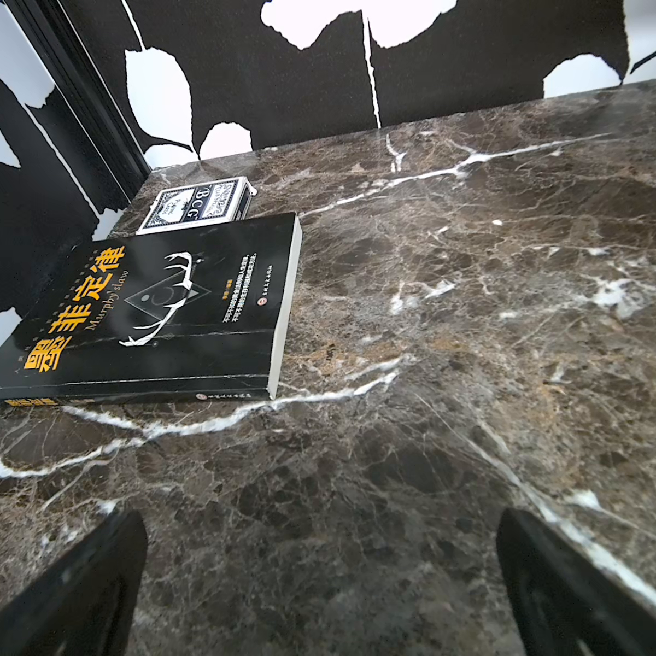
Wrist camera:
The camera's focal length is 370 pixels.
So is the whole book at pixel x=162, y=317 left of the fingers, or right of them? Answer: left
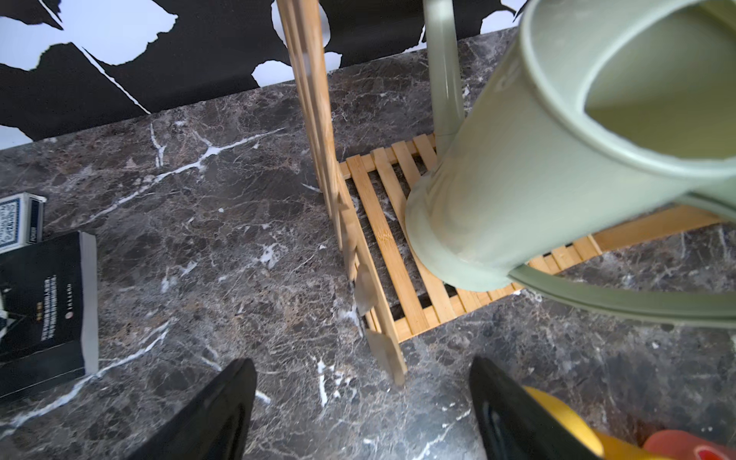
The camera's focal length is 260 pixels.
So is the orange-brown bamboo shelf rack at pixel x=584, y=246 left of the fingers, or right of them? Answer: right
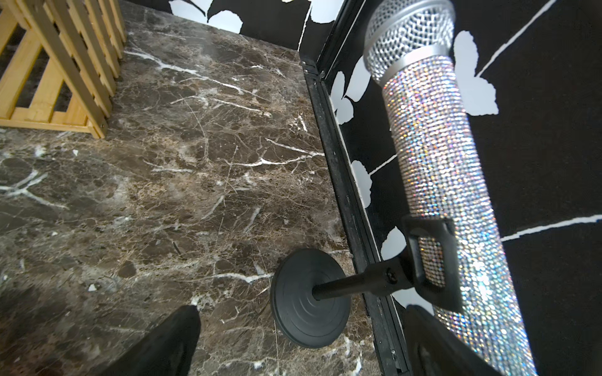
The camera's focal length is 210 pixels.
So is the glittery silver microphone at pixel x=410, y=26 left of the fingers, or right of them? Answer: right
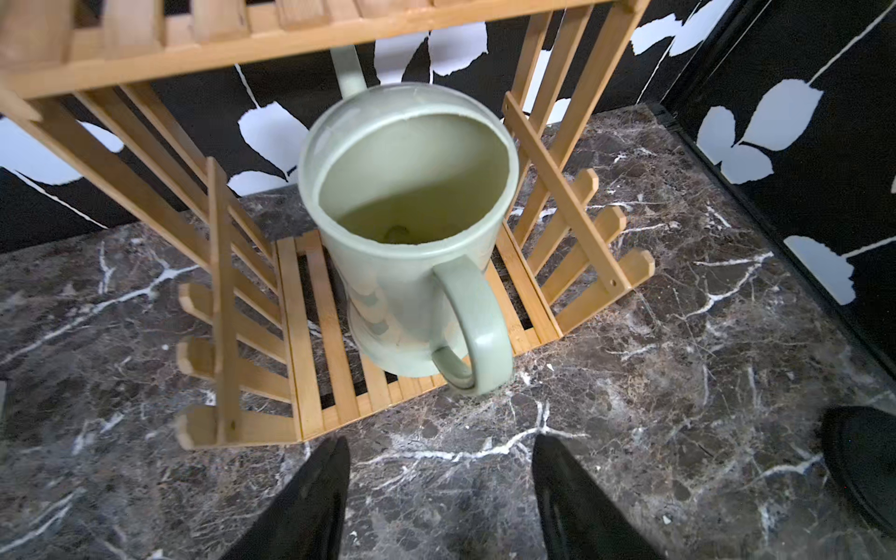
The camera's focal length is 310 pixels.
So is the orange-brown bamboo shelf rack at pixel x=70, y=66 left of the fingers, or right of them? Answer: left
